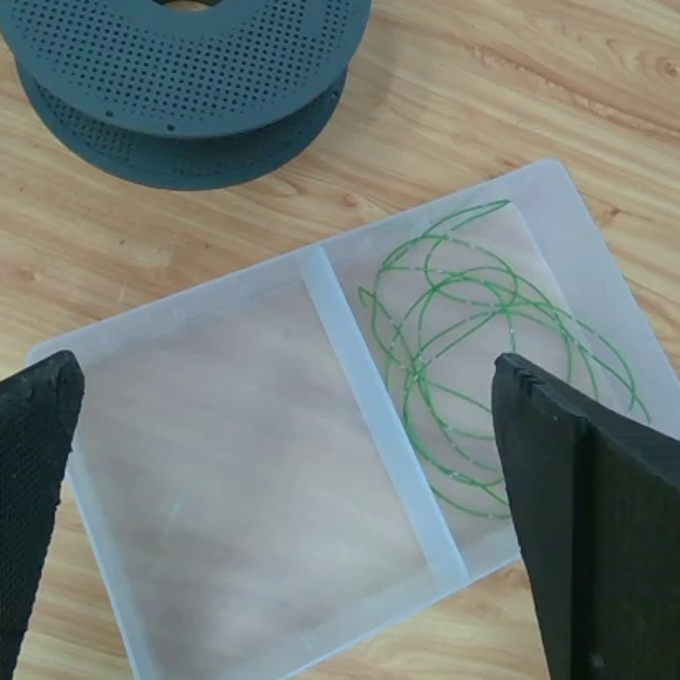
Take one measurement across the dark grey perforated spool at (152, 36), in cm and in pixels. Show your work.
Real span ≈ 17.7 cm
Endpoints: (5, 36), (360, 36)
Span in pixels = 360 − 5 = 355 px
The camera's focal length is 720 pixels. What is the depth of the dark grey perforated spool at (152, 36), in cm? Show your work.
Distance from the camera = focal length × real span / span in pixels = 720 × 17.7 / 355 = 35.9 cm
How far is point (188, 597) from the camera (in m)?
0.345
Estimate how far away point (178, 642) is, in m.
0.339
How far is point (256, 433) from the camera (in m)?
0.373
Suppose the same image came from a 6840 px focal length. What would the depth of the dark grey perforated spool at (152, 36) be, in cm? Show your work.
Distance from the camera = focal length × real span / span in pixels = 6840 × 17.7 / 355 = 341.0 cm
